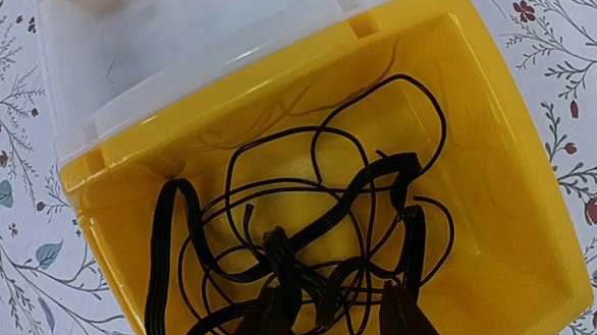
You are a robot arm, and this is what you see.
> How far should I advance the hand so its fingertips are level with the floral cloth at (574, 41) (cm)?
11.7 centimetres
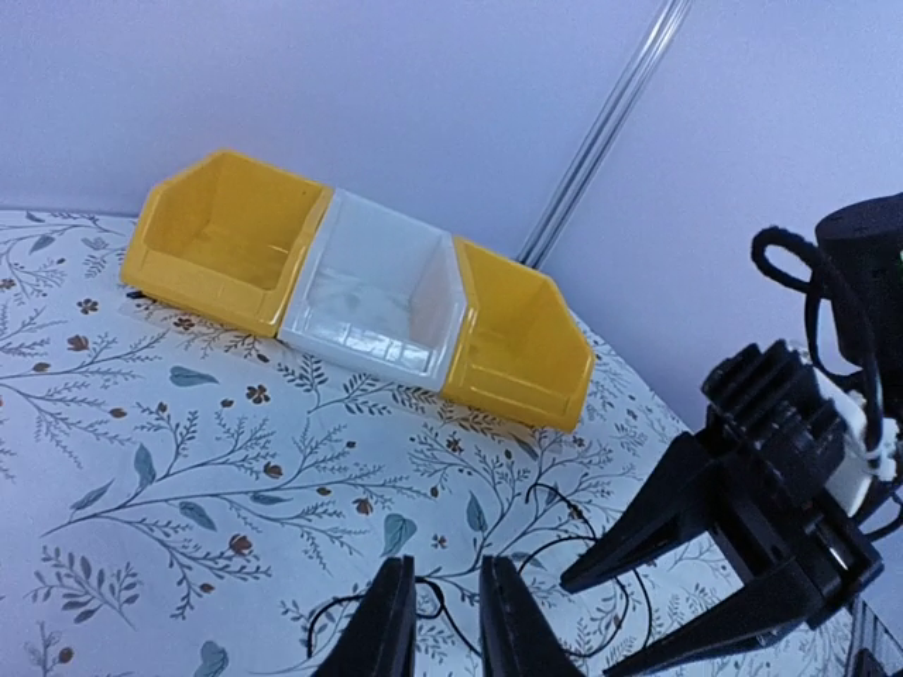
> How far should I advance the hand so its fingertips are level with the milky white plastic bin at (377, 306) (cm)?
34.7 centimetres
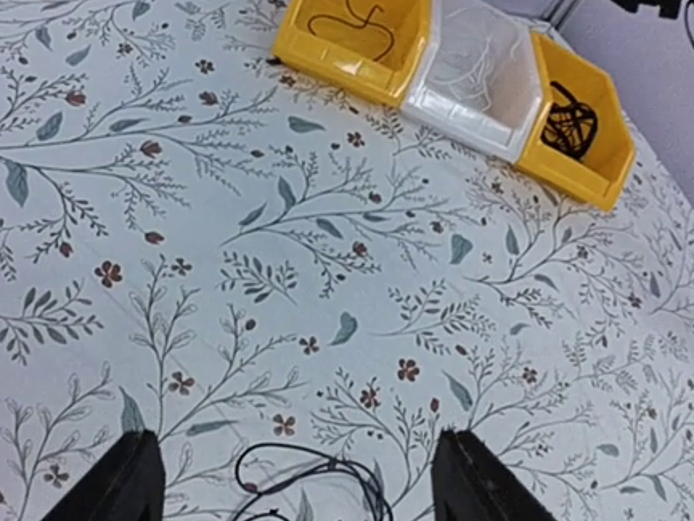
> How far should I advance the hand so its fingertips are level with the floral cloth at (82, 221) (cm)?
22.4 centimetres
